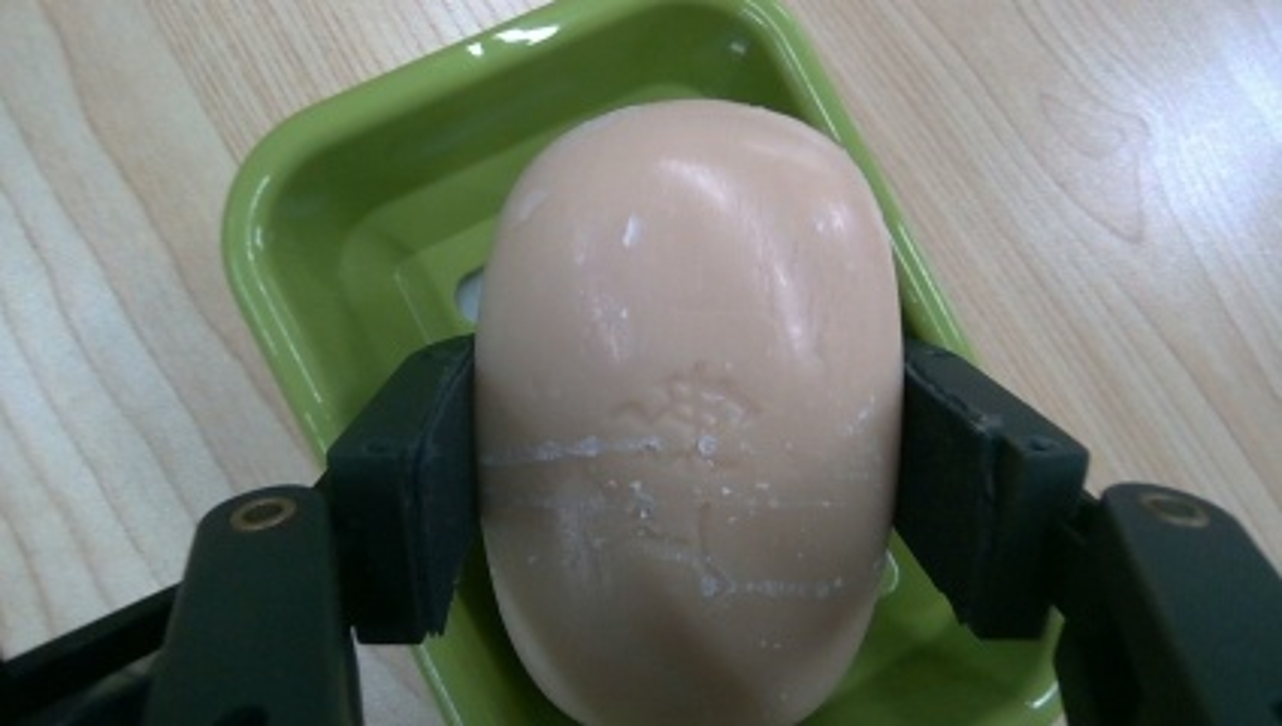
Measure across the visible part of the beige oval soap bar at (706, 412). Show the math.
Real size ≈ 5.6 cm
Edges: (479, 412), (899, 412)
Size in pixels = 899 − 479 = 420 px
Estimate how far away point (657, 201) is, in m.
0.078
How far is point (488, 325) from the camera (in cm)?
8.6
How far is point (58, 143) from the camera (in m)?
0.123
